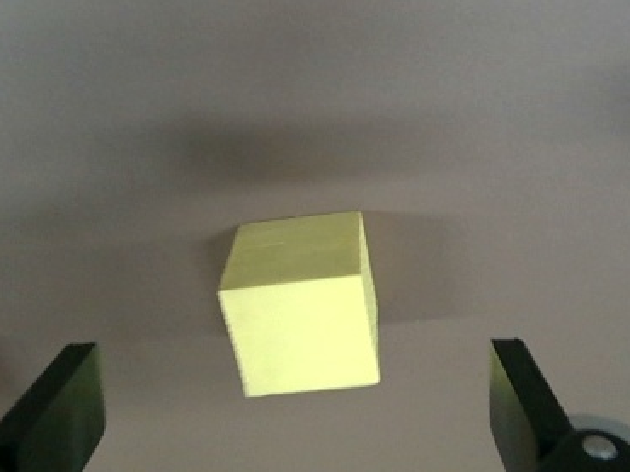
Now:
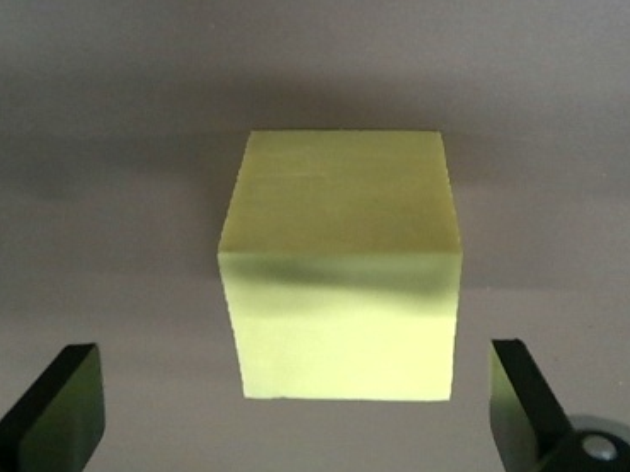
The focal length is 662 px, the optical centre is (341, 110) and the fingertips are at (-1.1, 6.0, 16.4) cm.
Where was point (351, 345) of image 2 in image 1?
[309, 347]
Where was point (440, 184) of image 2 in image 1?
[356, 239]
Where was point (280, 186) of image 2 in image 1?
[257, 252]
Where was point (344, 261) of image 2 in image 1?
[295, 288]
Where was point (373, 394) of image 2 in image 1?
[330, 384]
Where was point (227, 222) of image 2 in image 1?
[224, 274]
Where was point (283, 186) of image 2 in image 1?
[259, 252]
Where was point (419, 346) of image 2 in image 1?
[352, 343]
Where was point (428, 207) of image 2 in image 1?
[346, 252]
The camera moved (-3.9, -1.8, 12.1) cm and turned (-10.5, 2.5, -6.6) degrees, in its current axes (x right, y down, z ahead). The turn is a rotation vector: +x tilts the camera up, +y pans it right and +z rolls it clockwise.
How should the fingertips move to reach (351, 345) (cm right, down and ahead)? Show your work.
Same point in image 1: (309, 347)
Lens distortion: small
Corrected for the turn = (309, 347) rotated by (10.5, -2.5, 6.6) degrees = (263, 211)
Shift in y = 211 - 345 = -134 px
Pixels from centre = 211 - 110 = 101 px
Depth = (focal length · move down - pixels from centre · move ahead) / shift = (662 · (-1.8) - 101 · 12.1) / (-134) = (-1191.6 - 1222.1) / (-134) = -2413.7 / (-134) = 18.0 cm
Right of the camera = (x - centre x) · depth / focal length = (351 - 341) · 18.0 / 662 = 0.3 cm
Down from the camera = (y - centre y) · depth / focal length = (345 - 110) · 18.0 / 662 = 6.4 cm
Offset = (right, down, depth) - fingertips = (0.3, 6.4, 18.0) - (-1.1, 6.0, 16.4) = (1.4, 0.4, 1.6) cm
Would closing now pinch that exact spot? no
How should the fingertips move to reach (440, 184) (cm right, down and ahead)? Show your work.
Same point in image 1: (356, 239)
Lens distortion: small
Corrected for the turn = (356, 239) rotated by (10.5, -2.5, 6.6) degrees = (319, 116)
Shift in x = 319 - 440 = -121 px
Pixels from centre = 319 - 341 = -22 px
Depth = (focal length · move right - pixels from centre · move ahead) / shift = (662 · (-3.9) - (-22) · 12.1) / (-121) = (-2581.8 - (-266.2)) / (-121) = -2315.6 / (-121) = 19.1 cm
Right of the camera = (x - centre x) · depth / focal length = (440 - 341) · 19.1 / 662 = 2.9 cm
Down from the camera = (y - centre y) · depth / focal length = (184 - 110) · 19.1 / 662 = 2.1 cm
Offset = (right, down, depth) - fingertips = (2.9, 2.1, 19.1) - (-1.1, 6.0, 16.4) = (4.0, -3.9, 2.7) cm
Would closing now pinch that exact spot? no
